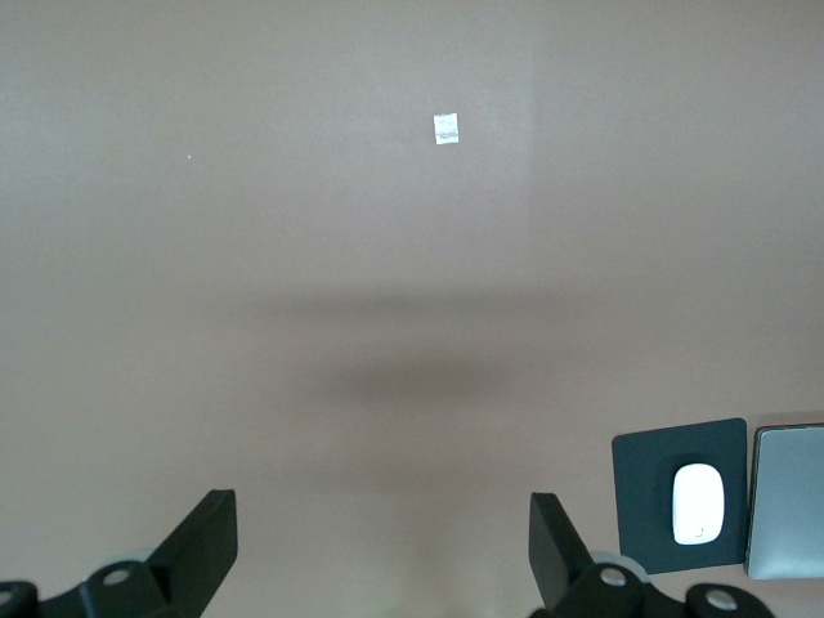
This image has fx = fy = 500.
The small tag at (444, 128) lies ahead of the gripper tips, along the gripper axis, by 38.5 centimetres.
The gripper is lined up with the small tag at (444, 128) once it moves 4.0 centimetres to the right and 22.7 centimetres up.
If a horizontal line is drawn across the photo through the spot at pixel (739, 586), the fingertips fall above it.
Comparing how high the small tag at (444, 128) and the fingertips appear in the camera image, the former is higher.
